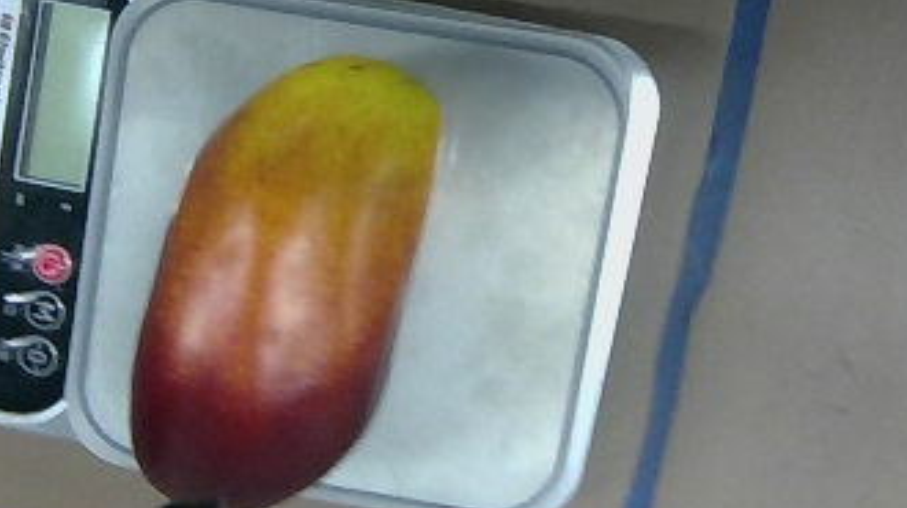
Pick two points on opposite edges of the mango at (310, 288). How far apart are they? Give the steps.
Actual span ~ 5.9 cm
Endpoints: (164, 251), (398, 311)
Span in the image = sqrt((398 - 164)**2 + (311 - 251)**2) = 242 px
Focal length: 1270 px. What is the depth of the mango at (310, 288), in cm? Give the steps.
Distance from the camera = focal length * actual span / span in the image = 1270 * 5.9 / 242 = 31.0 cm
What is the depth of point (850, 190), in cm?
38.2
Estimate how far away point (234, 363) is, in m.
0.30
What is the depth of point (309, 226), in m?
0.30
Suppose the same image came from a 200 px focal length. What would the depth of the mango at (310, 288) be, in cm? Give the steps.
Distance from the camera = focal length * actual span / span in the image = 200 * 5.9 / 242 = 4.9 cm
